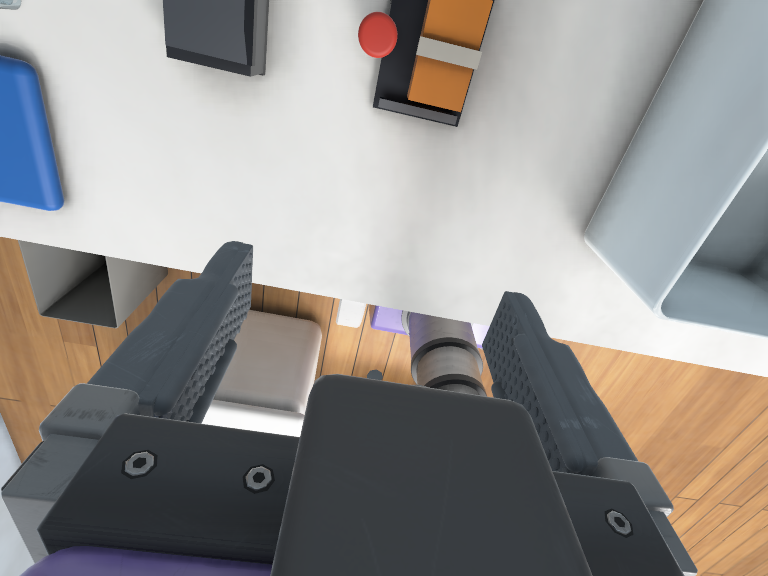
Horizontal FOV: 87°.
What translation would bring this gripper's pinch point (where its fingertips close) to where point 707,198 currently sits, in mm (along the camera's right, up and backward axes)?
(231, 67, -127)

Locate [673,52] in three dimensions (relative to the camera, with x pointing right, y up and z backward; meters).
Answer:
(0.247, 0.201, -0.346)

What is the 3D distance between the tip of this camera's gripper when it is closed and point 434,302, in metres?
0.33

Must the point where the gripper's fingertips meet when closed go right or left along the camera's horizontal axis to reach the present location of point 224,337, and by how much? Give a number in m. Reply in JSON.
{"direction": "left", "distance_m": 0.048}

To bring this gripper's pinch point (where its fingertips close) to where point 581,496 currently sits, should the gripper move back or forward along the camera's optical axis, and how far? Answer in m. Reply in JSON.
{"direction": "back", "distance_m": 0.086}

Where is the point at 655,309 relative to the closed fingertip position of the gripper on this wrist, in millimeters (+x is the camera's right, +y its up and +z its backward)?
(216, -13, -159)

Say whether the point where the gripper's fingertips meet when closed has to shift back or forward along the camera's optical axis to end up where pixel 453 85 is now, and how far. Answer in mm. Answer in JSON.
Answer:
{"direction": "forward", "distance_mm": 163}

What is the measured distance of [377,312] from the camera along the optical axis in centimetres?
109.1

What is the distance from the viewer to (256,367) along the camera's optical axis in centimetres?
127.0

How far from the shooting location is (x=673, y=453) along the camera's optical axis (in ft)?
6.42

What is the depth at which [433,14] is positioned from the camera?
0.973 ft

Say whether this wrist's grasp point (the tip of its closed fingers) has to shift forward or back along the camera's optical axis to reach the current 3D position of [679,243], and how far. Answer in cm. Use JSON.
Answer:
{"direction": "forward", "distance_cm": 14.4}

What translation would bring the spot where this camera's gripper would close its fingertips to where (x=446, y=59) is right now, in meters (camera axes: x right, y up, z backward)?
(0.050, 0.177, -0.149)

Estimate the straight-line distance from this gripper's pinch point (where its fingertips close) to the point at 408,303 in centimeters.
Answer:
32.8

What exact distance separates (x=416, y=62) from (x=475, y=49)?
0.148 ft

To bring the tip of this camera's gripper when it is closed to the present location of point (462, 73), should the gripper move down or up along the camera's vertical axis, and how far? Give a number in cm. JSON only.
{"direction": "up", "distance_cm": 17.2}

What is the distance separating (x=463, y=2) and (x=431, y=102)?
0.07 metres

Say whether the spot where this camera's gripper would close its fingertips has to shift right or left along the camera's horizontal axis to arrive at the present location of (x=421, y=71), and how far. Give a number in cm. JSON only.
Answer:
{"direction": "right", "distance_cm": 3.2}

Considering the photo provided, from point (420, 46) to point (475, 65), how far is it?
44 millimetres

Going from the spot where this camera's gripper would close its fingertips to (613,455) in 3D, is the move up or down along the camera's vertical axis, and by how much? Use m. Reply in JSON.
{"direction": "down", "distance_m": 0.035}
